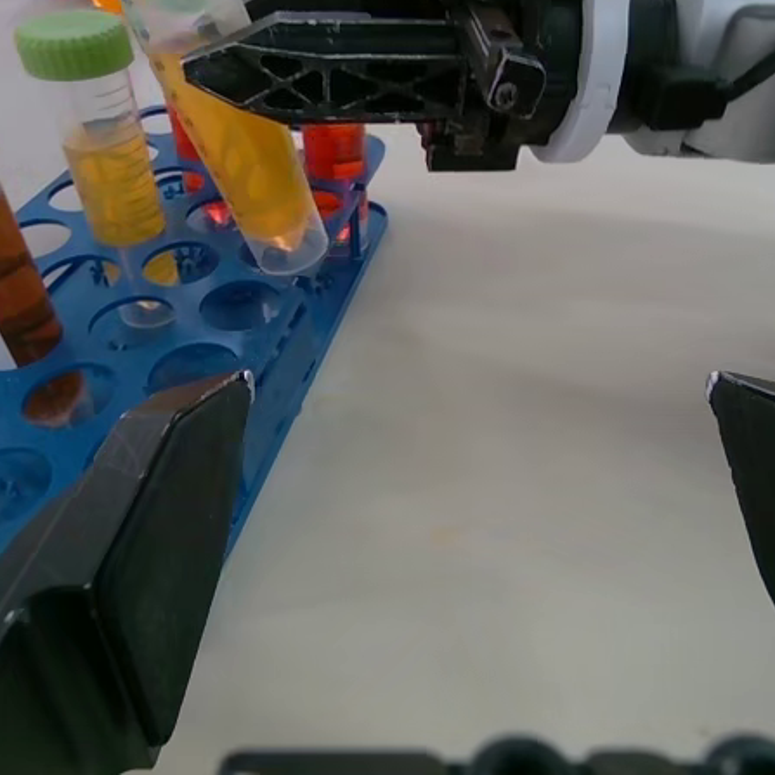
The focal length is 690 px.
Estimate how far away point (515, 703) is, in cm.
18.6
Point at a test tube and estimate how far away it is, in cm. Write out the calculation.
Pixel: (77, 51)
Edges: (63, 13), (140, 243)
Size in pixels = √((140 - 63)² + (243 - 13)²) = 243 px
True size ≈ 8.2 cm
Depth = focal length · true size / size in pixels = 690 · 8.2 / 243 = 23.3 cm
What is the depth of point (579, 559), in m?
0.22
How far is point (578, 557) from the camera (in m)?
0.22
